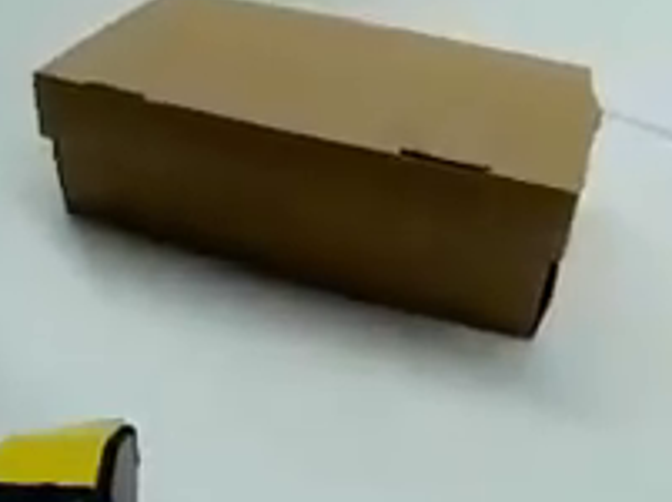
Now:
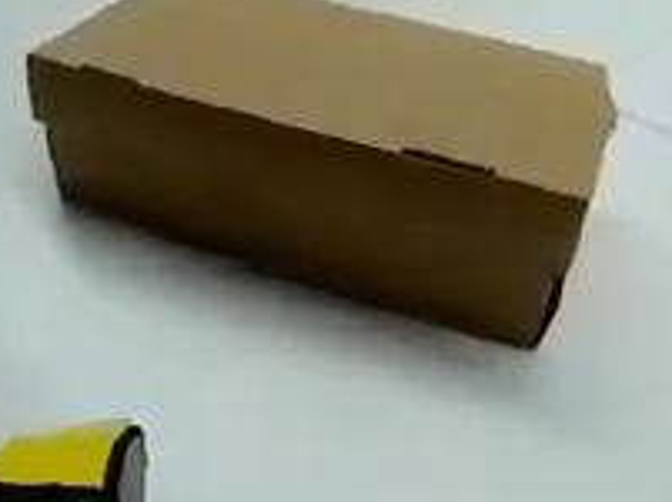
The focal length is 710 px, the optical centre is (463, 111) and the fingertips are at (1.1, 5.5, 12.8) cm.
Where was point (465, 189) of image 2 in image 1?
[459, 187]
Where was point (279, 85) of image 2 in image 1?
[276, 94]
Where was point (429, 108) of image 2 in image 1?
[422, 112]
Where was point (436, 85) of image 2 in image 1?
[427, 90]
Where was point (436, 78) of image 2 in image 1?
[426, 84]
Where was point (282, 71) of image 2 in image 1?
[278, 82]
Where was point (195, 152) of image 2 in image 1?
[197, 161]
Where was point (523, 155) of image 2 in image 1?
[514, 154]
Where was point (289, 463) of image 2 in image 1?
[300, 454]
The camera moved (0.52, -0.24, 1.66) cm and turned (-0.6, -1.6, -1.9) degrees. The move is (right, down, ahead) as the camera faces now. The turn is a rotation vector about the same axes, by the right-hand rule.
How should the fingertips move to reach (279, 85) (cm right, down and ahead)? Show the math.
In image 1: (276, 94)
Lens distortion: small
Without the rotation = (276, 94) rotated by (0.6, 1.6, 1.9) degrees = (298, 81)
Disparity in x = 298 − 279 = 19 px
Pixels from centre = 298 − 463 = -165 px
Depth = (focal length × move right − pixels from centre × move ahead) / disparity = (710 × 0.52 − (-165) × 1.66) / 19 = (369.2 − (-273.9)) / 19 = 643.1 / 19 = 33.8 cm
Right of the camera ≈ -9.0 cm
Down from the camera ≈ -1.3 cm
From the fingertips = (right, down, depth) − fingertips = (-9.0, -1.3, 33.8) − (1.1, 5.5, 12.8) = (-10.1, -6.8, 21.0) cm
Would the fingertips close on that exact spot? no
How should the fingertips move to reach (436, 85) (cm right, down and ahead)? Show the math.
In image 1: (427, 90)
Lens distortion: too large to triangulate
Depth by eye ≈ 35.8 cm
Right of the camera = (x − centre x) × depth / focal length = (436 − 463) × 35.8 / 710 = -1.4 cm
Down from the camera = (y − centre y) × depth / focal length = (85 − 111) × 35.8 / 710 = -1.3 cm
From the fingertips = (right, down, depth) − fingertips = (-1.4, -1.3, 35.8) − (1.1, 5.5, 12.8) = (-2.5, -6.8, 23.0) cm
Would the fingertips close on that exact spot? no
